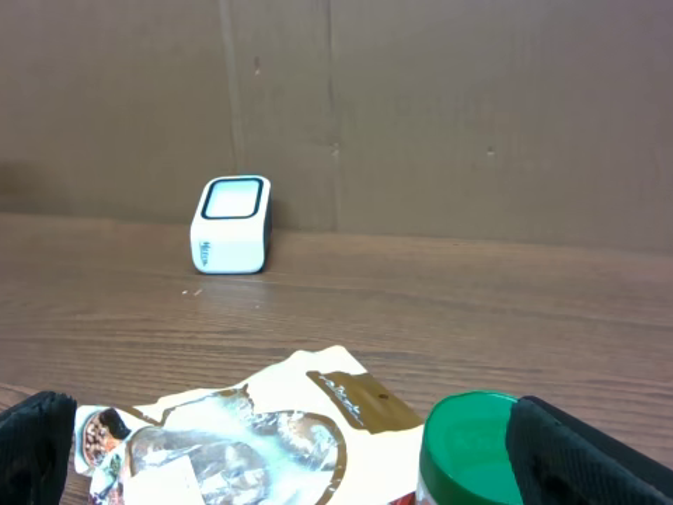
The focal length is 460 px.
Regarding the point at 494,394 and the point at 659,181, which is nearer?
the point at 494,394

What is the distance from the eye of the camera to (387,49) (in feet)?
1.814

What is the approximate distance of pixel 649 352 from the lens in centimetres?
40.4

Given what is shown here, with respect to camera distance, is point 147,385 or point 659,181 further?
point 659,181

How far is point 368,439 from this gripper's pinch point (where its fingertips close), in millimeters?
218

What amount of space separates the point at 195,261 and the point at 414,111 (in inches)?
12.93

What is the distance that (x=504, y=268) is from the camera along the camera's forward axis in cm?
54.4

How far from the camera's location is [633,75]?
51.1cm

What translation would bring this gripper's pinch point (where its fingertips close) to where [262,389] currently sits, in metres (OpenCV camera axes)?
(-0.045, 0.066, 0.236)

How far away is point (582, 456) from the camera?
75 millimetres

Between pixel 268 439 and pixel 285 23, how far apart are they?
0.493 metres

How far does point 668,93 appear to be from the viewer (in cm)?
51.1

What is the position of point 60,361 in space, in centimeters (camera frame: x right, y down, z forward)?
(-25.7, 10.2, 40.0)

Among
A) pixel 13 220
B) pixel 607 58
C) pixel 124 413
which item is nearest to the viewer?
pixel 124 413

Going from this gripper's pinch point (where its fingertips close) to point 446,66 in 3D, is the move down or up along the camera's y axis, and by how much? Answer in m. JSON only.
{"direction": "up", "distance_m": 0.253}

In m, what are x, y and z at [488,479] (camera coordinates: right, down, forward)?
(0.064, 0.096, 0.199)

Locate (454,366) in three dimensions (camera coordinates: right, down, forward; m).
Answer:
(0.098, 0.095, 0.391)

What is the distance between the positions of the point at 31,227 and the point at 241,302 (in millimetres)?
481

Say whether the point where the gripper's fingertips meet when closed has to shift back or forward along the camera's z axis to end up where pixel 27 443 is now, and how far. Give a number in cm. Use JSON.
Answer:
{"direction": "back", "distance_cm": 2.0}

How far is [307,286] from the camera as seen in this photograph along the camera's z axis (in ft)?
1.697

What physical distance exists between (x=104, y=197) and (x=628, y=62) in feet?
2.483

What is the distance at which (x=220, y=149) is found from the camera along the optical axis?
2.164 feet

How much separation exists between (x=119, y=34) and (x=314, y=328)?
516 mm

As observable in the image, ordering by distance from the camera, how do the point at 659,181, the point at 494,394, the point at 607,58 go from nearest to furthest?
the point at 494,394 < the point at 607,58 < the point at 659,181

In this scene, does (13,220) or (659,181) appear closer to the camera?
(659,181)

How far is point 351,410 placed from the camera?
0.317 metres

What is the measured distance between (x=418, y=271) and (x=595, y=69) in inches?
11.32
